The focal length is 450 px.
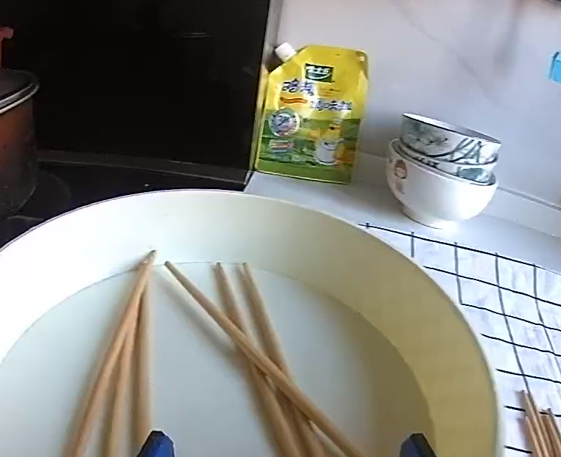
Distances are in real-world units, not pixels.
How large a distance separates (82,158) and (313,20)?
34.4cm

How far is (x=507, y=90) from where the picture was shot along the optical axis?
1.712ft

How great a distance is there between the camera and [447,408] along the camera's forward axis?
8.80 inches

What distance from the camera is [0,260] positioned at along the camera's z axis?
0.229 meters

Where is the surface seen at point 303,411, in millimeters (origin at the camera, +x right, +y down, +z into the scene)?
(12, 96, 223)

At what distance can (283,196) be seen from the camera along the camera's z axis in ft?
1.724

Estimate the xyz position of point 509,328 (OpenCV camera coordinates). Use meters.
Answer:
(0.209, 0.083, 0.364)

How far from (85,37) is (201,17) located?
0.149 m

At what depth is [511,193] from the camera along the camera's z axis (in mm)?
576

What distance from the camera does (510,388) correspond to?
29.7 centimetres

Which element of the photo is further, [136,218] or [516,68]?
[516,68]

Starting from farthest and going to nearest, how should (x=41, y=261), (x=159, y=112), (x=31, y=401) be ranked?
(x=159, y=112)
(x=41, y=261)
(x=31, y=401)

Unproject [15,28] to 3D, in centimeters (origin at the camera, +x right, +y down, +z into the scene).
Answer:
(-34.4, -28.6, 48.2)

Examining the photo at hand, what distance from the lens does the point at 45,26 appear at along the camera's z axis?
479mm

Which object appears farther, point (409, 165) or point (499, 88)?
point (499, 88)

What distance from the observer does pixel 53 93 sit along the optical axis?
20.57 inches

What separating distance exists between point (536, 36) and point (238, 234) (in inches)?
18.55

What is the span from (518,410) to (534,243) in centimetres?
33.4

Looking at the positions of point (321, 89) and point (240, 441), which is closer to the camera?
point (240, 441)

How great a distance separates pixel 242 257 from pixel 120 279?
92mm

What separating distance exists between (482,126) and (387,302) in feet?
1.237

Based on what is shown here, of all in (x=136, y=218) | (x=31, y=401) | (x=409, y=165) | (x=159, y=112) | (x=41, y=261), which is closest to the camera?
(x=31, y=401)

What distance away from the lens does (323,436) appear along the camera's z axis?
0.215 metres
